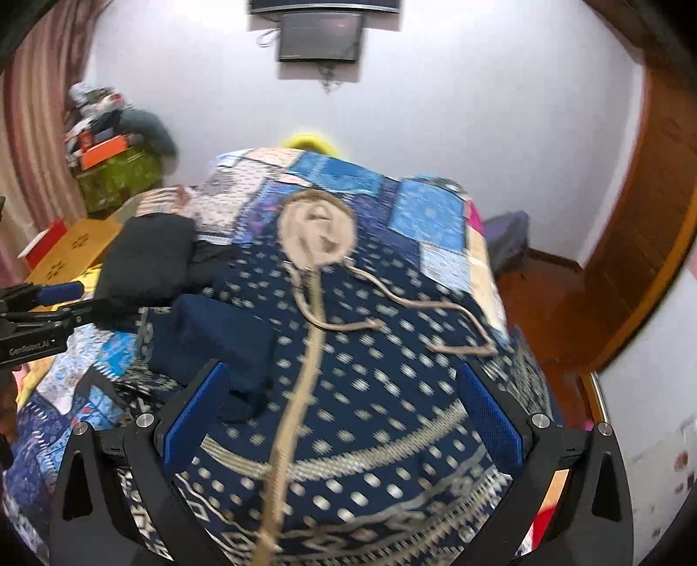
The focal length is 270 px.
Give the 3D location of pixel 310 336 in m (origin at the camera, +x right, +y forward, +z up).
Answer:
(-0.034, 0.311, -0.057)

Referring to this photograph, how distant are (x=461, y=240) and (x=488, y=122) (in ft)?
3.298

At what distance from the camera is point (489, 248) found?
1.241 m

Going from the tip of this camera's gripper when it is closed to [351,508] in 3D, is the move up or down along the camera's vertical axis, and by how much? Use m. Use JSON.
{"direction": "down", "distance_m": 0.112}

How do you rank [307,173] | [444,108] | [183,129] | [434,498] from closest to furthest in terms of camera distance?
[434,498] → [307,173] → [444,108] → [183,129]

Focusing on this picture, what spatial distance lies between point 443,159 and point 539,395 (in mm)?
1346

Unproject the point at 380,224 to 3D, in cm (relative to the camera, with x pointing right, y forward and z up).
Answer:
(9.5, 60.5, 14.6)

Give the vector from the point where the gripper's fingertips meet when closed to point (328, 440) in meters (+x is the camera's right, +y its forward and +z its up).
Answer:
(-0.010, 0.060, -0.085)

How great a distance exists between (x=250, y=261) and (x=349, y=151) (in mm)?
1172

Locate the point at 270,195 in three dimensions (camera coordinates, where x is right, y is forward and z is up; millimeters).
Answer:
(-163, 594, 219)

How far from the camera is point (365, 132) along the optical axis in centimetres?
122.5

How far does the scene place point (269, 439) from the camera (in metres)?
0.194

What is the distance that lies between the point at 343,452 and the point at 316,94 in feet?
4.743

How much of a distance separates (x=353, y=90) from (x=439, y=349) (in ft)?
4.342

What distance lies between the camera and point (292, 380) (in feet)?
0.865

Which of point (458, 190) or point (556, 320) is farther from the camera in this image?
point (556, 320)

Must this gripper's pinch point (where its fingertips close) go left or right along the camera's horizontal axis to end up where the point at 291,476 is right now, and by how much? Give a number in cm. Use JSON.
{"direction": "left", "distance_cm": 3.7}

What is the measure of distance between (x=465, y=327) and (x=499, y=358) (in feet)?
0.186

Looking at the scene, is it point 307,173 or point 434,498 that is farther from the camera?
point 307,173

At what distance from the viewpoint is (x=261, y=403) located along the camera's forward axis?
9.33 inches

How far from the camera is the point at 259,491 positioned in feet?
0.497

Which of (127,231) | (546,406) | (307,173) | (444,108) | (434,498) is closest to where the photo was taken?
(434,498)

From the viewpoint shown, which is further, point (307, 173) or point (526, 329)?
point (526, 329)

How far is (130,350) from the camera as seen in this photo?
32.4 centimetres

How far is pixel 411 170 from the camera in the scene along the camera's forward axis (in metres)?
1.341

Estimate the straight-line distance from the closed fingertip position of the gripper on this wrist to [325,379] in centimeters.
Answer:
14.5

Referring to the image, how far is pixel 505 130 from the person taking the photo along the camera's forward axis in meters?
1.072
